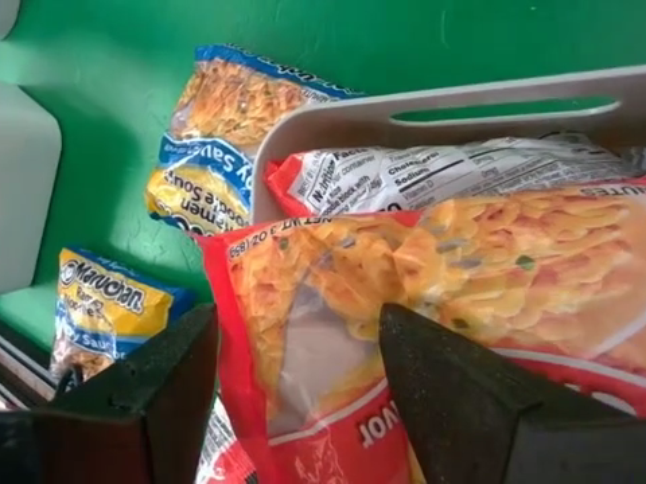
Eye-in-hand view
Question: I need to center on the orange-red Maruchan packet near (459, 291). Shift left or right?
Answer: Right!

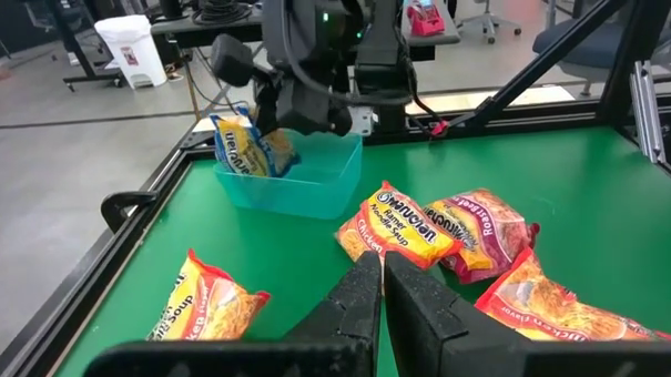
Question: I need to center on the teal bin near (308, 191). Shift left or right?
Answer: Left!

